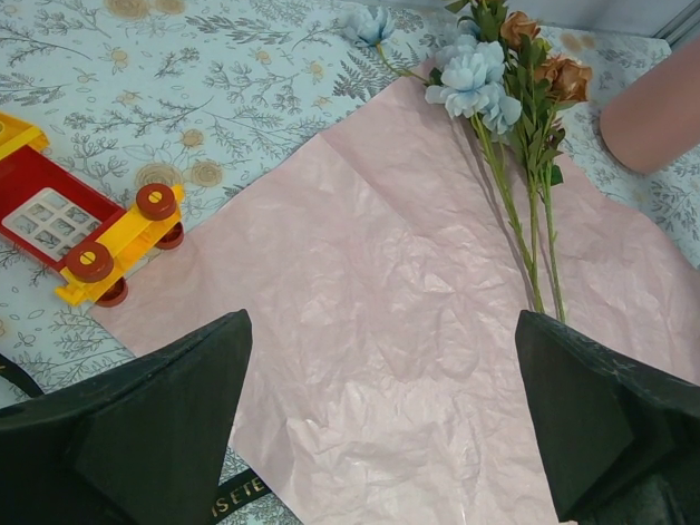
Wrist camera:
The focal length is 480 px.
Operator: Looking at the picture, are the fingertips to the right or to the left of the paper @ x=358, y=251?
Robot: Right
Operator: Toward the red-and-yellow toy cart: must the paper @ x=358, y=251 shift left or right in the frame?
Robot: Left
